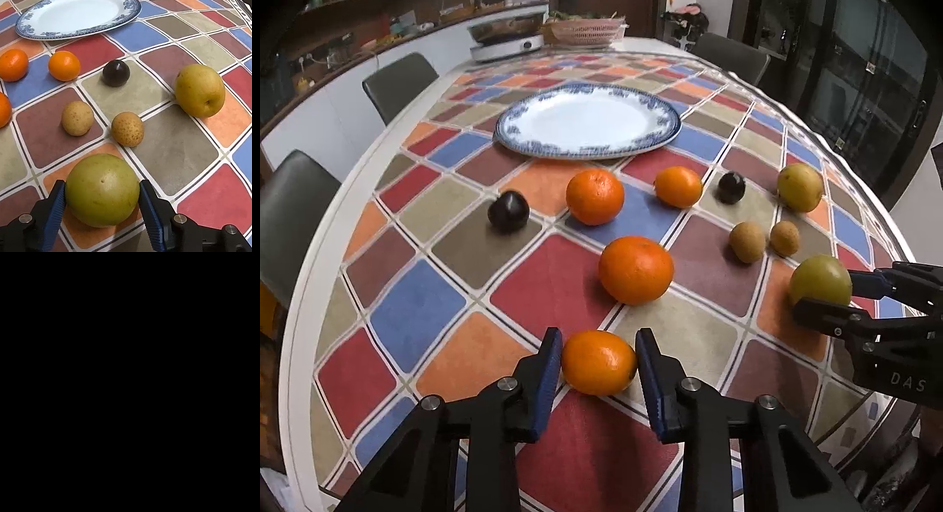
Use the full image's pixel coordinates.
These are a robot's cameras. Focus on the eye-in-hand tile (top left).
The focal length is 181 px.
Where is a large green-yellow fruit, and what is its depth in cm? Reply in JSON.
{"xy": [102, 190], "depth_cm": 9.2}
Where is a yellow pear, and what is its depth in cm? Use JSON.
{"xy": [199, 90], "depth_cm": 12.7}
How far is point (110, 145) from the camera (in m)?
0.15
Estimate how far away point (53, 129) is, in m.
0.16
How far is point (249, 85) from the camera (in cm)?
17.6
